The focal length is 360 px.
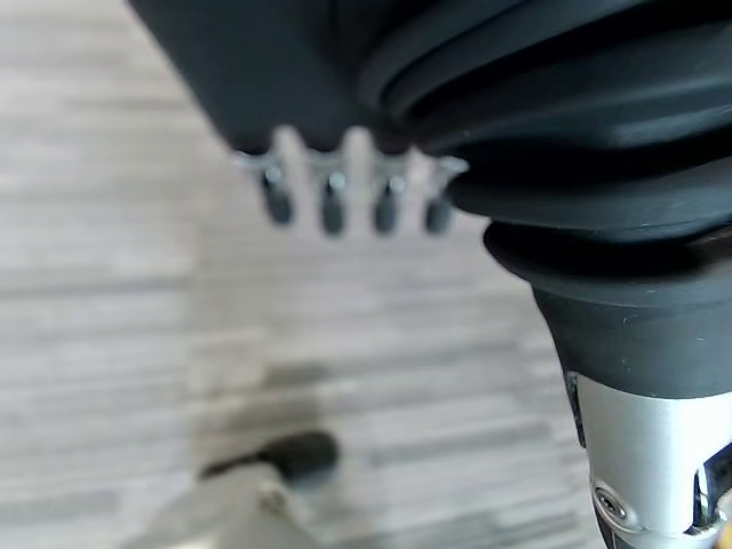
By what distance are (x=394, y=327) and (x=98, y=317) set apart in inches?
16.71

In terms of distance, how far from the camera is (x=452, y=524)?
528 millimetres

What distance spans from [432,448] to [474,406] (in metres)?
0.099

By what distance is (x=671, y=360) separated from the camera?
0.294 feet

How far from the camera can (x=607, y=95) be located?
57 mm

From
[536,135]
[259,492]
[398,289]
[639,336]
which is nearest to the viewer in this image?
[536,135]

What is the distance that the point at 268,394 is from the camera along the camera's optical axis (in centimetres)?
51.6

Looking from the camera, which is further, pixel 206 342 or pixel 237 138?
pixel 206 342

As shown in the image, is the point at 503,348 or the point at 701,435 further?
the point at 503,348

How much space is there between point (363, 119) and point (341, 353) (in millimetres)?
486

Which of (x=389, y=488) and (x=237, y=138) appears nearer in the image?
(x=237, y=138)

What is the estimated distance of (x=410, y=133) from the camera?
0.091 meters

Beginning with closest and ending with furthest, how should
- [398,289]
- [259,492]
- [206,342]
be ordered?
[259,492] < [206,342] < [398,289]

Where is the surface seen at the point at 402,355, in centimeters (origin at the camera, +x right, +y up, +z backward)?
(4.6, -9.9, -58.7)

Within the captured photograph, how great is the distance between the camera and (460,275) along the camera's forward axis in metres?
0.667

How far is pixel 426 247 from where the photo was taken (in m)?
0.666

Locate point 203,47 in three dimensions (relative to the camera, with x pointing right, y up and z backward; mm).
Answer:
(-37, 53, -77)

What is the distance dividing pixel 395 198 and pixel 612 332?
3.81 inches

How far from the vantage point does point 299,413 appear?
20.43 inches

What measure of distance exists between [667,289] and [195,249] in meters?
0.592

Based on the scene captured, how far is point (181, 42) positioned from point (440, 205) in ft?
0.419

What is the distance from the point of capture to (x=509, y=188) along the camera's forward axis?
7.8cm

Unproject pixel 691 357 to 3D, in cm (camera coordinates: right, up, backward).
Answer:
(7.8, -1.5, -8.8)
